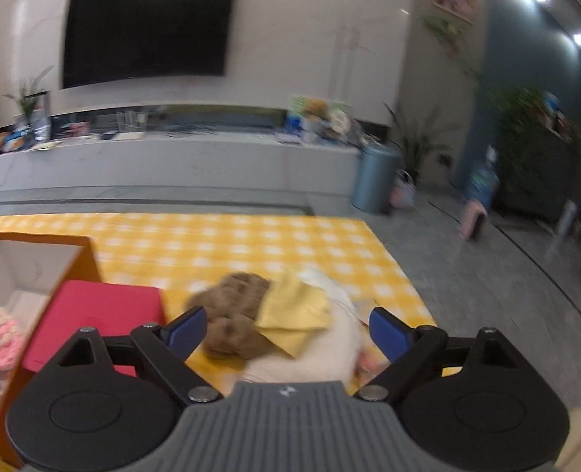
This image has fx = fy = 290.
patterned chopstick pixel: Not in the image
